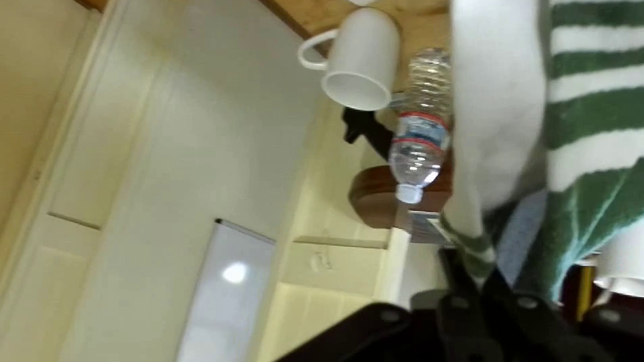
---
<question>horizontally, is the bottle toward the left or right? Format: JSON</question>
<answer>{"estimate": "right"}</answer>
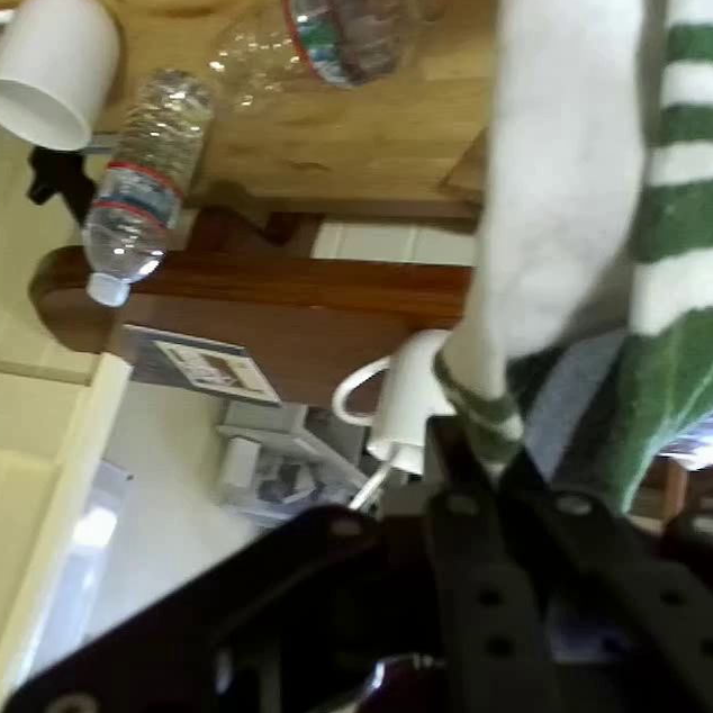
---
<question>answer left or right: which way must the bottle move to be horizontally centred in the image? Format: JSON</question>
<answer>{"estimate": "right"}</answer>
